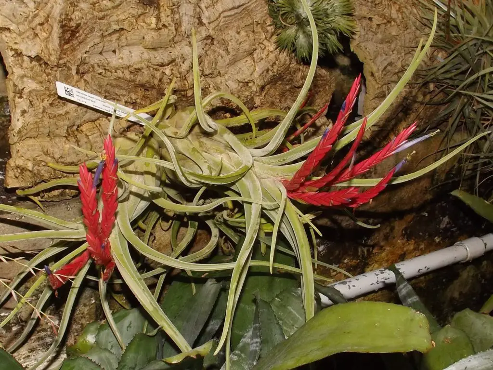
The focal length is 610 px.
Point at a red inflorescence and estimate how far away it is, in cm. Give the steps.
Location: (93, 218)
Edge pixels: (56, 289), (110, 138)
Apparent span = √((110 − 56)² + (289 − 138)²) = 160 px
Actual span ≈ 17.3 cm
Depth = focal length × actual span ÷ apparent span = 610 × 17.3 ÷ 160 = 66.0 cm
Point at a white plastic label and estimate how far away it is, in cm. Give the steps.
Location: (96, 101)
Edge pixels: (55, 84), (149, 120)
Apparent span = √((149 − 55)² + (120 − 84)²) = 101 px
Actual span ≈ 12.7 cm
Depth = focal length × actual span ÷ apparent span = 610 × 12.7 ÷ 101 = 76.7 cm
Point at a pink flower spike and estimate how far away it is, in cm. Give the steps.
Location: (324, 140)
Edge pixels: (291, 191), (360, 74)
Apparent span = √((360 − 291)² + (191 − 74)²) = 136 px
Actual span ≈ 14.6 cm
Depth = focal length × actual span ÷ apparent span = 610 × 14.6 ÷ 136 = 65.5 cm
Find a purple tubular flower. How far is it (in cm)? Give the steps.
Location: (413, 142)
Edge pixels: (392, 151), (437, 131)
Apparent span = √((437 − 392)² + (151 − 131)²) = 49 px
Actual span ≈ 5.5 cm
Depth = focal length × actual span ÷ apparent span = 610 × 5.5 ÷ 49 = 68.5 cm
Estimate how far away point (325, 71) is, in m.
0.948
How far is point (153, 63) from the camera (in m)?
0.810
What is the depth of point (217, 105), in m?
0.868
